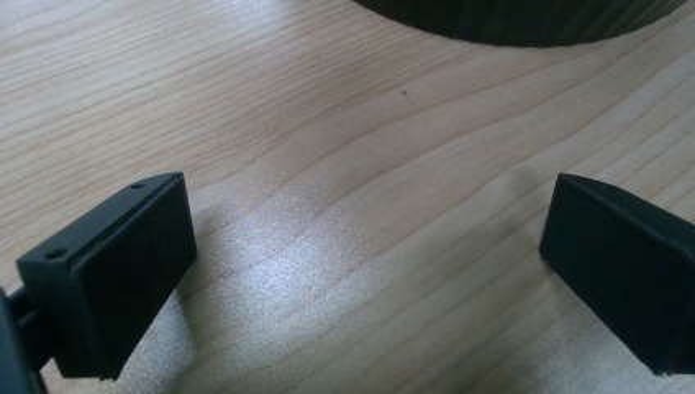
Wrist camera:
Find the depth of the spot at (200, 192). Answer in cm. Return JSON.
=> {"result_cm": 10.1}
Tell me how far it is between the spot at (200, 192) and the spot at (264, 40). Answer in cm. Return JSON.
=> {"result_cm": 5.9}
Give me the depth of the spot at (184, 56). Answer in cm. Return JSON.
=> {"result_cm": 12.0}
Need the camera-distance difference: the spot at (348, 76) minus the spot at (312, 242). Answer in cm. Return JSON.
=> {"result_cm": 2.1}
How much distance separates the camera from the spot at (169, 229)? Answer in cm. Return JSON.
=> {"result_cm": 7.4}
